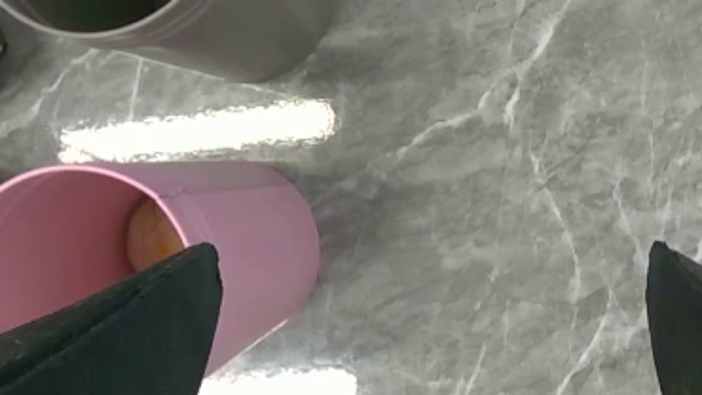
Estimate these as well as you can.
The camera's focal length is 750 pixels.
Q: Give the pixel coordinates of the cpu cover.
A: No cpu cover visible
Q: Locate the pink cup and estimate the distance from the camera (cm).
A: (80, 270), 36 cm
